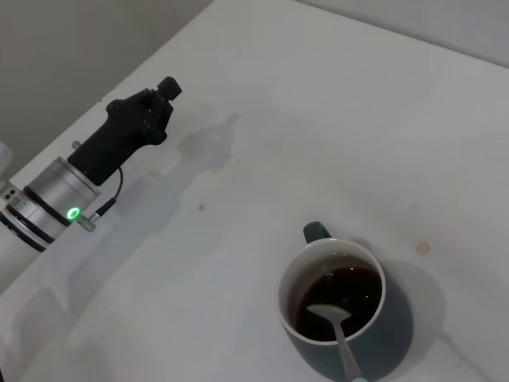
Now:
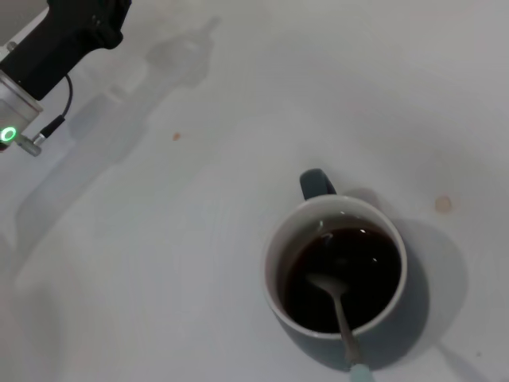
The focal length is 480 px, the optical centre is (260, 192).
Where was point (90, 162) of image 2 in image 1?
[134, 234]
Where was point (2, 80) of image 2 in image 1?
[72, 171]
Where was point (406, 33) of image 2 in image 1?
[384, 115]
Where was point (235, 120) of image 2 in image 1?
[252, 192]
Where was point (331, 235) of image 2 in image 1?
[331, 274]
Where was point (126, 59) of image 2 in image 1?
[162, 150]
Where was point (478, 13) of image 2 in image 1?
[440, 97]
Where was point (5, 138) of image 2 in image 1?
[71, 216]
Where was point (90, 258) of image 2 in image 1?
[136, 312]
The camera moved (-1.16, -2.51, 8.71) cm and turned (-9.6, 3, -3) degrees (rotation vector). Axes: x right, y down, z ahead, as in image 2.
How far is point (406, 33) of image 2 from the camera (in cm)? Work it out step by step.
In image 1: (384, 115)
Lens distortion: small
Corrected for the turn = (384, 115) rotated by (9.6, -3, 3) degrees = (368, 37)
Shift in x = 368 - 406 = -38 px
Pixels from centre = 368 - 260 = 108 px
Depth = (focal length * move right - pixels from centre * move ahead) / shift = (480 * (-1.16) - 108 * 8.71) / (-38) = (-556.8 - 940.68) / (-38) = -1497.48 / (-38) = 39.4 cm
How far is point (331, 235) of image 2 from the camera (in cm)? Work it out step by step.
In image 1: (331, 274)
Lens distortion: small
Corrected for the turn = (331, 274) rotated by (9.6, -3, 3) degrees = (302, 195)
Shift in y = 195 - 235 = -40 px
Pixels from centre = 195 - 192 = 3 px
Depth = (focal length * move down - pixels from centre * move ahead) / shift = (480 * (-2.51) - 3 * 8.71) / (-40) = (-1204.8 - 26.13) / (-40) = -1230.93 / (-40) = 30.8 cm
